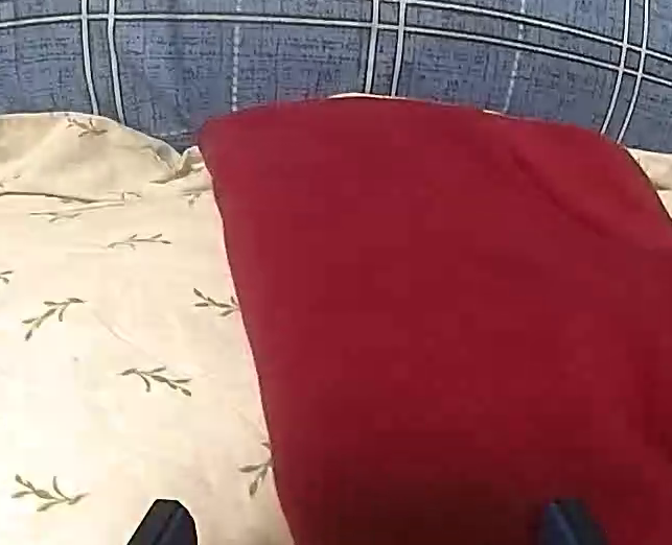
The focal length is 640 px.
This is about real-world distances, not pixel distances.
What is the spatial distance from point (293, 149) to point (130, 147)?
12.5 cm

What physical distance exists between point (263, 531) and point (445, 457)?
63 mm

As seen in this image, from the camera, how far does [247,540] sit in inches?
6.60

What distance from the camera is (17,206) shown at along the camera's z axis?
29.0cm

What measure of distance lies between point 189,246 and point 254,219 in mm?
65

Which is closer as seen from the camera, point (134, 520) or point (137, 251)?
point (134, 520)

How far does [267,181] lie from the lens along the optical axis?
23.0 centimetres

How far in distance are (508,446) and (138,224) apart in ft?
0.65

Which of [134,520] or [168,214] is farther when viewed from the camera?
[168,214]

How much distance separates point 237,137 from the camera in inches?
10.19

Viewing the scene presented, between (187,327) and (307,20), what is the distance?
0.18 metres

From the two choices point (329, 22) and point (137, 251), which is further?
point (329, 22)

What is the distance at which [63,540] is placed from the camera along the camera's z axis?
0.16 m

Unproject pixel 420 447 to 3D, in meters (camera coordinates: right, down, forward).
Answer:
(0.019, 0.040, 0.142)

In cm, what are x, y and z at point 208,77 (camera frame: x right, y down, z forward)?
(-6.7, -10.4, 32.6)

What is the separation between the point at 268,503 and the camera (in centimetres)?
17.8

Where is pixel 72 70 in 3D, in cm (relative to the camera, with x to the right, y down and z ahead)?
(-13.8, -10.8, 30.8)

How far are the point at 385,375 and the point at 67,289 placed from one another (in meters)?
0.14

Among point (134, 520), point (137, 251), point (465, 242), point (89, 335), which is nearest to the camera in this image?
point (134, 520)

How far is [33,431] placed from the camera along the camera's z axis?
188 millimetres

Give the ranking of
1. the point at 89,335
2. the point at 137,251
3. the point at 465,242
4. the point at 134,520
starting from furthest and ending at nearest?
the point at 137,251
the point at 89,335
the point at 465,242
the point at 134,520

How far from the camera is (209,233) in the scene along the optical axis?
0.28 metres

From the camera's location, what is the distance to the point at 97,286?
0.24 metres
